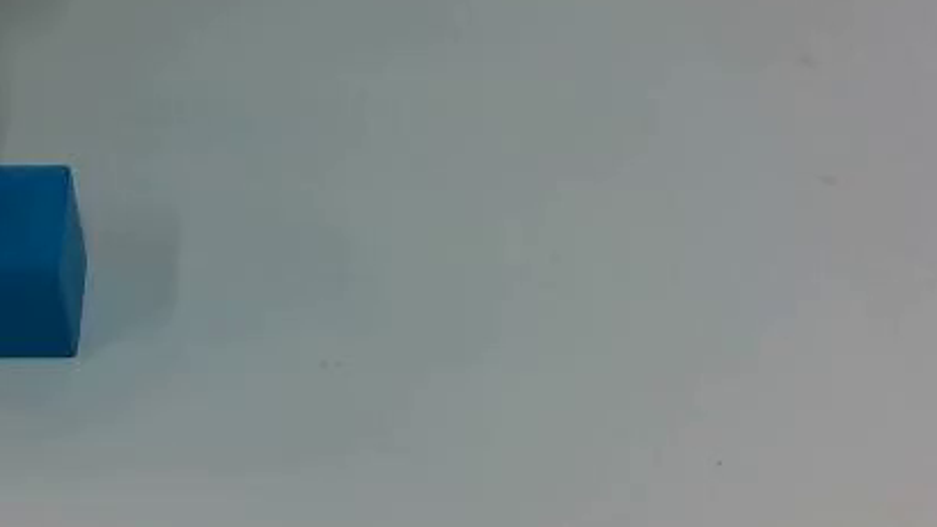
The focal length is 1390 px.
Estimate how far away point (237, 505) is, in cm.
46.0
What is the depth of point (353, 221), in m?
0.54
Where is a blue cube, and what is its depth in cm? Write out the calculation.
Position in the image: (1, 262)
Endpoints: (0, 166), (0, 358)
Span in the image = 358 - 166 = 192 px
True span ≈ 6.8 cm
Depth = focal length * true span / span in the image = 1390 * 6.8 / 192 = 49.2 cm
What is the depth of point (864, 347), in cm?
50.1
